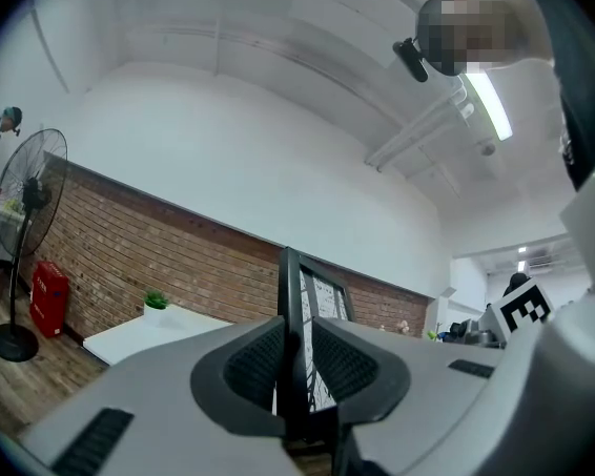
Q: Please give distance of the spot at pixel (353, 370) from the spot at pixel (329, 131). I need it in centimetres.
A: 207.3 centimetres
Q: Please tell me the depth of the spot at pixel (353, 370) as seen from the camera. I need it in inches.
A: 2.5 inches
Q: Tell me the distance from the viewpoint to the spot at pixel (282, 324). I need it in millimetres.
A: 103 millimetres
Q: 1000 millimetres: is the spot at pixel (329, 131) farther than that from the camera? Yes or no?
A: Yes
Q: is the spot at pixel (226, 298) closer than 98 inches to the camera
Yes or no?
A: Yes
